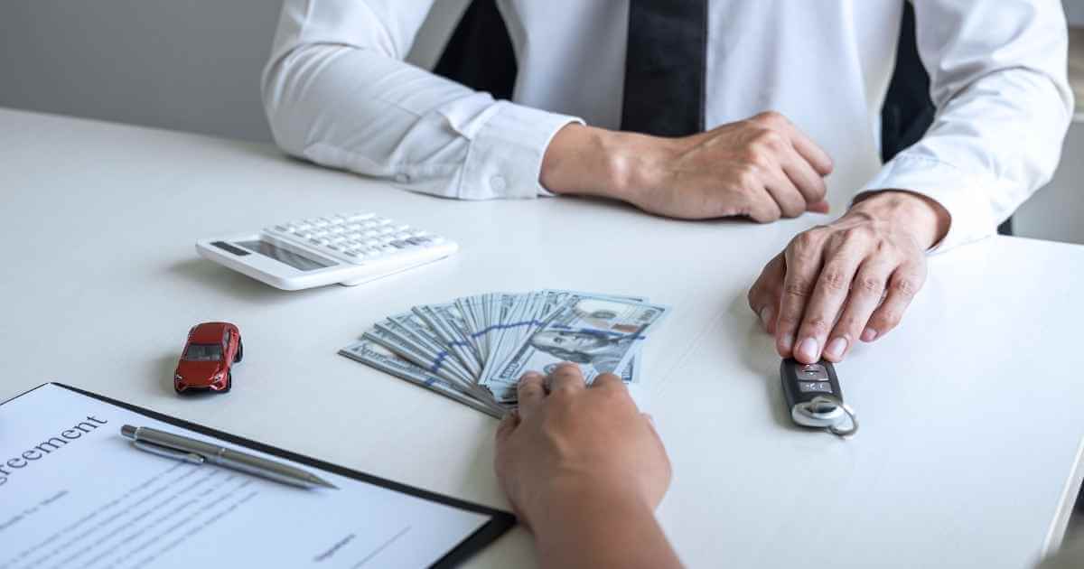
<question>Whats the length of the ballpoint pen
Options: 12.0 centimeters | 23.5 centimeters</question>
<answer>12.0 centimeters</answer>
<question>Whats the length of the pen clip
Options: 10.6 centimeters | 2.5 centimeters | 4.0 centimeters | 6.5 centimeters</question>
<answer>4.0 centimeters</answer>
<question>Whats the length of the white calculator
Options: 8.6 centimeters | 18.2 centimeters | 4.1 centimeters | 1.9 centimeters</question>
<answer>18.2 centimeters</answer>
